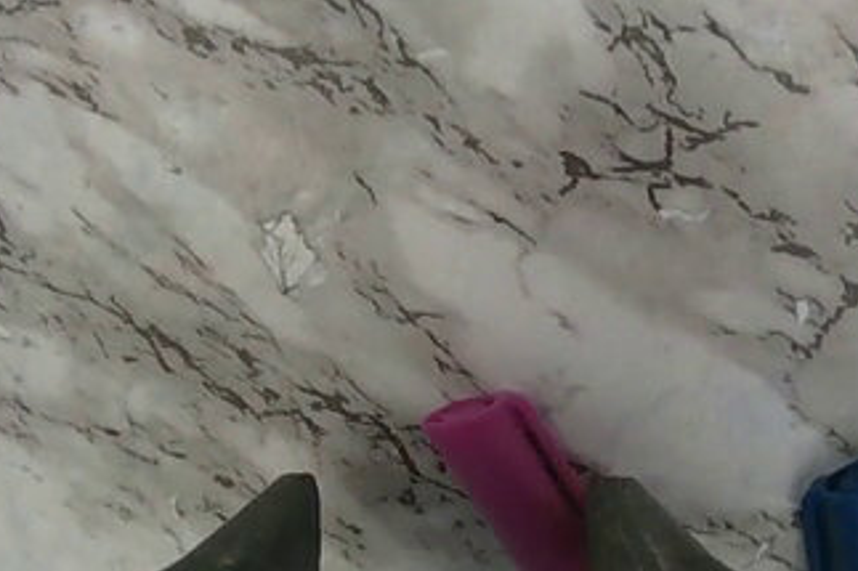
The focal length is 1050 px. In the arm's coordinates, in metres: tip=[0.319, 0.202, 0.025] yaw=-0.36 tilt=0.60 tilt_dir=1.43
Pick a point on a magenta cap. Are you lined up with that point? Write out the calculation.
Magenta cap: at (498, 444)
Where the gripper would land if lowered straight down: (454, 484)
Error right in the image ≈ 0.007 m
Error up in the image ≈ 0.008 m
Image right, in the arm's axes = (cos(yaw), sin(yaw)) = (cos(-0.36), sin(-0.36)) = (0.936, -0.352)
Image up, in the arm's axes = (-sin(yaw), cos(yaw)) = (0.352, 0.936)
Move = error right × image right + error up × image up = 0.007 × (0.936, -0.352) + 0.008 × (0.352, 0.936) = (0.009, 0.005) m
Goal = tip + move = (0.319, 0.202) + (0.009, 0.005) = (0.328, 0.207) m
Length of the move = √(0.009² + 0.005²) = 0.010 m
Lined up (within 0.02 m)? 0.010 < 0.02, so yes
